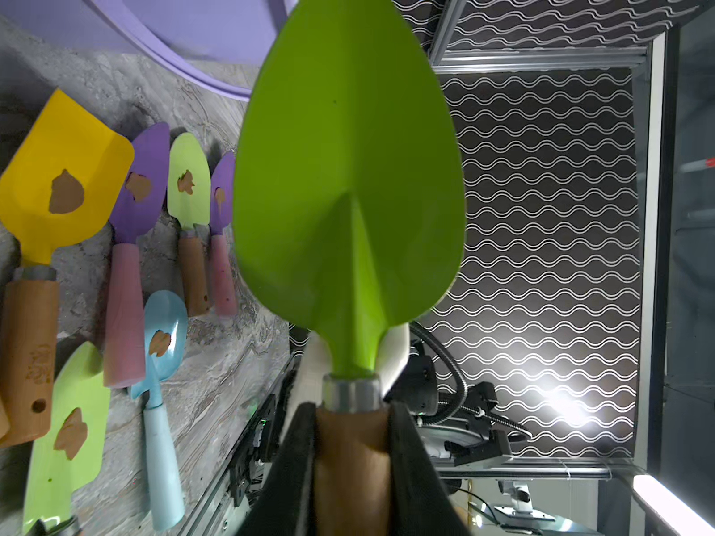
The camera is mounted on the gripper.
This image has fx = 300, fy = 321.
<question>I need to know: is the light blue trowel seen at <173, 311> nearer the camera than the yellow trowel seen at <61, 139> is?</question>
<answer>nope</answer>
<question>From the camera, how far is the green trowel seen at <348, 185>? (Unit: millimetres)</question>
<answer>roughly 89 millimetres</answer>
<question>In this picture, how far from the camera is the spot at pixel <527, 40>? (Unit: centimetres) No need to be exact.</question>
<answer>roughly 71 centimetres</answer>
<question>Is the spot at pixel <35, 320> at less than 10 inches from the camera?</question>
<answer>yep</answer>
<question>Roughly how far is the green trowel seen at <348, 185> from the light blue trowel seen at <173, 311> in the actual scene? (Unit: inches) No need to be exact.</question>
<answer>roughly 11 inches</answer>
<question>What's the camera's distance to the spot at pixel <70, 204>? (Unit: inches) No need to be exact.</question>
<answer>roughly 8 inches</answer>
